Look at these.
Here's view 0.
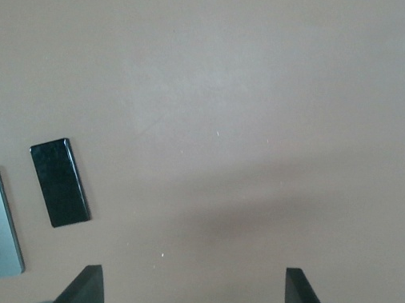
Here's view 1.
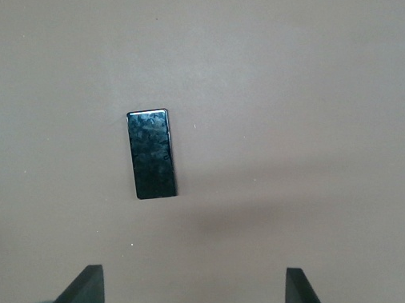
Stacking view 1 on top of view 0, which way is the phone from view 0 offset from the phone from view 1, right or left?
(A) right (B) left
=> B
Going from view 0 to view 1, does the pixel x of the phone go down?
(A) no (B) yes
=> A
